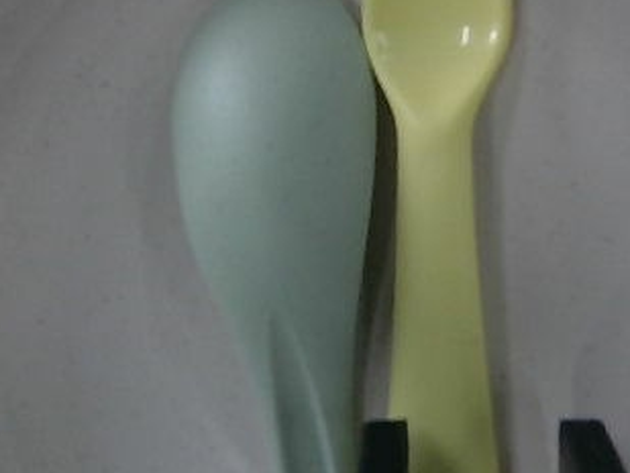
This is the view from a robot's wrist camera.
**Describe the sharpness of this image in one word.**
Blurry

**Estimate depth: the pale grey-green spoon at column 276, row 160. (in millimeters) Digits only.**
159

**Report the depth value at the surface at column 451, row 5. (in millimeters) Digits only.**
159

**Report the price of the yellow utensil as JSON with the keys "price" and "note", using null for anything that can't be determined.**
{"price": null, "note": "The price can't be told from the photo."}

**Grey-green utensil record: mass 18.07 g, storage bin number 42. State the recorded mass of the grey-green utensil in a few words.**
18.07 g

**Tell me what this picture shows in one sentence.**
A pale grey-green spoon and a pale-yellow utensil lie side by side on a grey surface, with two dark gripper tips at the bottom edge.

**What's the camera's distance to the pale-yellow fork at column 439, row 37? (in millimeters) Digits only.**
160

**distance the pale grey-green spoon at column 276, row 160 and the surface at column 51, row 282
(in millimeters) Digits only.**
52

